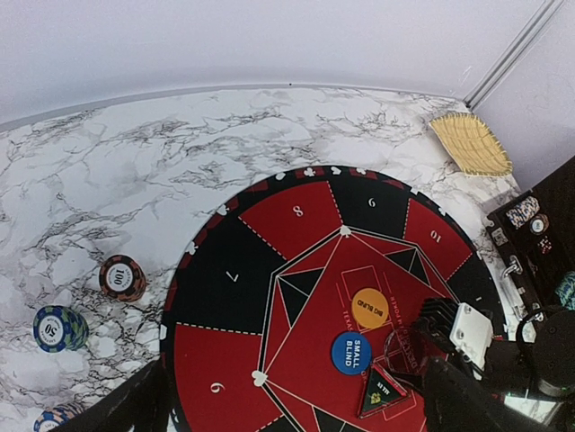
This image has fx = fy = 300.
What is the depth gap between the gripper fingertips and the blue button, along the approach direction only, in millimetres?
Approx. 162 mm.
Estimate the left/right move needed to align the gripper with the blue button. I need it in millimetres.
Approximately 62 mm right.
